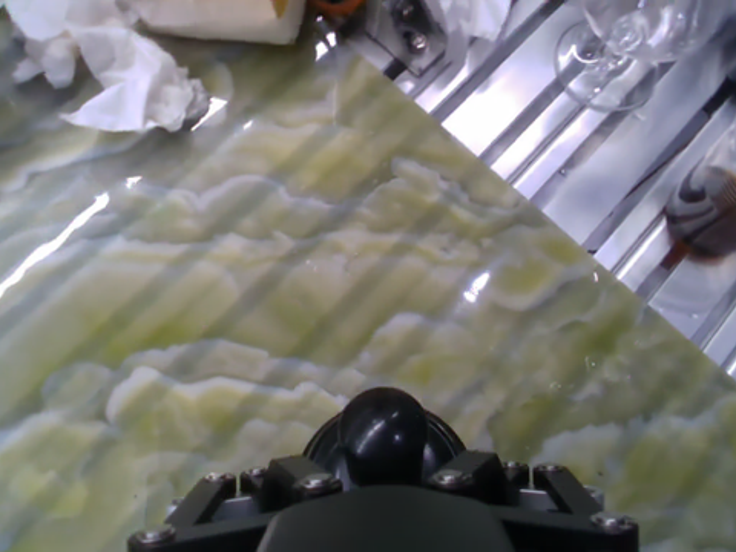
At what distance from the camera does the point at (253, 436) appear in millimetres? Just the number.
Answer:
354
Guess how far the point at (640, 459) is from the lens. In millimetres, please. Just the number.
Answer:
363
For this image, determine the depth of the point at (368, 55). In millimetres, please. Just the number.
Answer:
420
